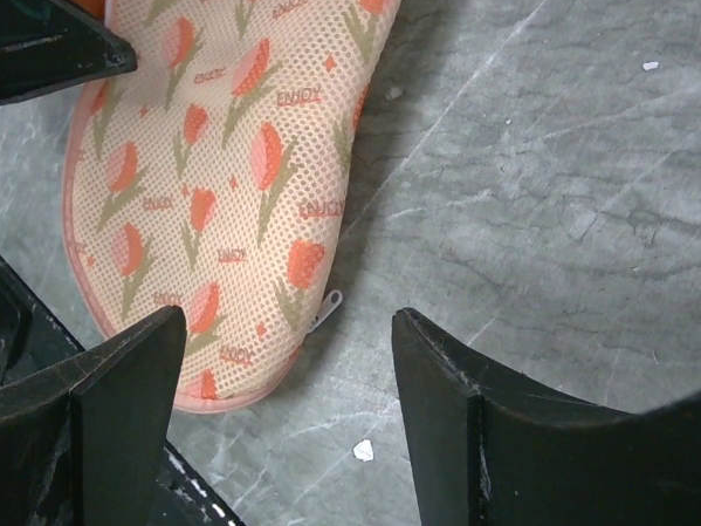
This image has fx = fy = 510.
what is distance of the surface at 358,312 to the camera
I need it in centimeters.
23.2
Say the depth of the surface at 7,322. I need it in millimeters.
405
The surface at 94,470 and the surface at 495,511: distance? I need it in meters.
0.065
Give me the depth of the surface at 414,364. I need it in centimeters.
12.0
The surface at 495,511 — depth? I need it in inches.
2.8
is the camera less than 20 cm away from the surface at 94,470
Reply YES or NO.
YES
